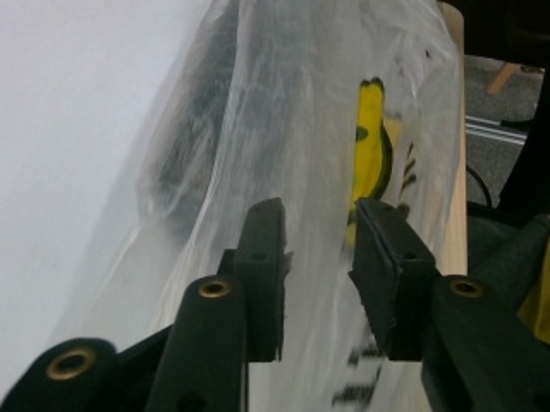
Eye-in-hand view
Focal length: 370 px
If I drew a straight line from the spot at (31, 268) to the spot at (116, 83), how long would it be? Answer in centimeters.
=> roughly 13.4 cm
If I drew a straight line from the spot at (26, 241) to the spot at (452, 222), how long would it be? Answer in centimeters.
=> roughly 23.6 cm
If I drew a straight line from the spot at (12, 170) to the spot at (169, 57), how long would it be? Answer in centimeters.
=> roughly 12.7 cm
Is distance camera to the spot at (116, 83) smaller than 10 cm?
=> no
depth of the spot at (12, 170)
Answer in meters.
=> roughly 0.208 m
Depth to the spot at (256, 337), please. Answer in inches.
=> roughly 2.8 in
